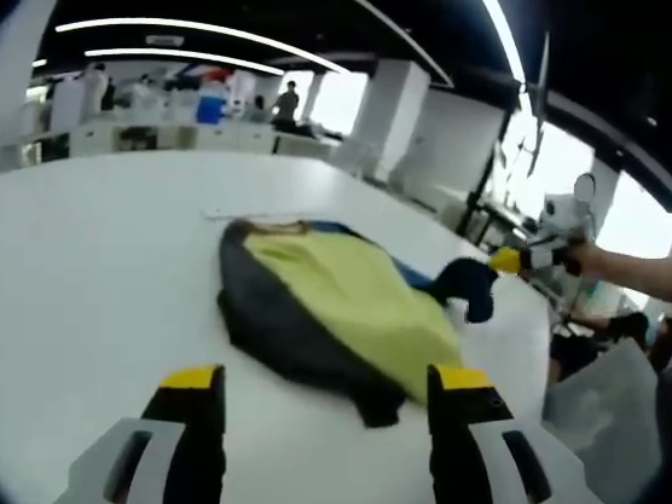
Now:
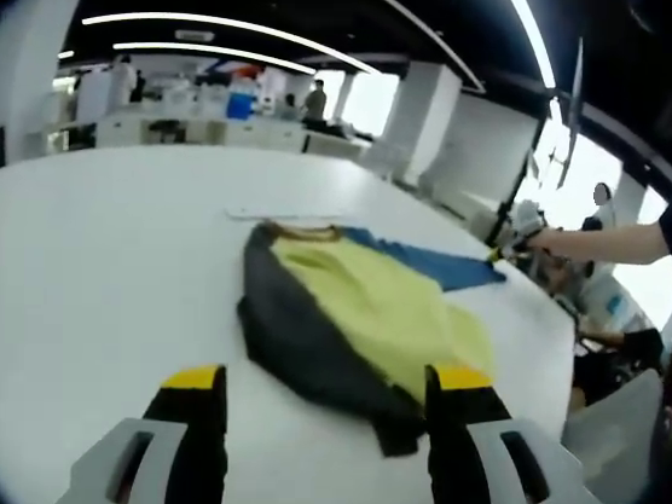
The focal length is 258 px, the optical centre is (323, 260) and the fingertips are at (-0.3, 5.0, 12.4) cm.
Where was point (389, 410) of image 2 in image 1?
[368, 384]
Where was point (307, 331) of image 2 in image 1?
[285, 318]
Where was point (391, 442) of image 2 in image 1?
[371, 414]
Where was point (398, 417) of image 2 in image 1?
[376, 390]
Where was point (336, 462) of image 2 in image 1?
[321, 435]
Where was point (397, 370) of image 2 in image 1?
[373, 349]
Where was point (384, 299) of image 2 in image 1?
[356, 285]
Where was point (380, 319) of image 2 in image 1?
[352, 304]
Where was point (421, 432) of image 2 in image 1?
[400, 404]
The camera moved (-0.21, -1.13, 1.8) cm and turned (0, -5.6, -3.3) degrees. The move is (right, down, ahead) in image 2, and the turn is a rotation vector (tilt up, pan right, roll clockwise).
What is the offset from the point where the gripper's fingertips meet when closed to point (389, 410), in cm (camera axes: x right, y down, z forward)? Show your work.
Match in image 1: (368, 384)
Lens distortion: too large to triangulate
Depth by eye ~ 17.3 cm
Right of the camera ~ 5.2 cm
Down from the camera ~ 11.8 cm
Offset = (right, down, depth) - fingertips = (5.2, 11.8, 17.3) - (-0.3, 5.0, 12.4) = (5.5, 6.8, 4.9) cm
Between the fingers? no
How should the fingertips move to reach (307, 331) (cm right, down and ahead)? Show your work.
Match in image 1: (285, 318)
Lens distortion: too large to triangulate
Depth by eye ~ 22.3 cm
Right of the camera ~ -1.5 cm
Down from the camera ~ 6.3 cm
Offset = (right, down, depth) - fingertips = (-1.5, 6.3, 22.3) - (-0.3, 5.0, 12.4) = (-1.2, 1.3, 9.9) cm
Between the fingers? no
